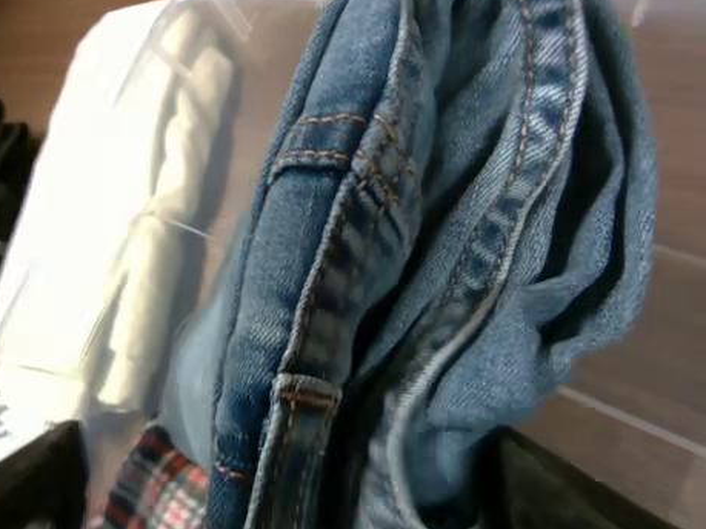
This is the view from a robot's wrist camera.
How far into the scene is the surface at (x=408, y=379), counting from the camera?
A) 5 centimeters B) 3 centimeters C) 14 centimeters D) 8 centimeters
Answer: D) 8 centimeters
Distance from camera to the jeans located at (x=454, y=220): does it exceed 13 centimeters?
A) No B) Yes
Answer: A) No
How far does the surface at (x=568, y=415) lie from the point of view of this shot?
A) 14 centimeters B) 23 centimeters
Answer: B) 23 centimeters
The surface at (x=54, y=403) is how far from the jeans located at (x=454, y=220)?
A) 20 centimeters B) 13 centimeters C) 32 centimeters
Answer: C) 32 centimeters
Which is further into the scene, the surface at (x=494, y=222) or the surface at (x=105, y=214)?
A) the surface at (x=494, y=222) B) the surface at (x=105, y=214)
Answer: B) the surface at (x=105, y=214)
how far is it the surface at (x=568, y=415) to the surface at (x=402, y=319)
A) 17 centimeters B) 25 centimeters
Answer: A) 17 centimeters
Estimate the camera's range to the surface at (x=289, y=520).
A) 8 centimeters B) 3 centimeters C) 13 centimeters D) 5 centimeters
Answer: A) 8 centimeters
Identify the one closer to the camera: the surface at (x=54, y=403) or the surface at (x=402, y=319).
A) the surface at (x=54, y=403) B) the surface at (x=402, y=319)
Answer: B) the surface at (x=402, y=319)
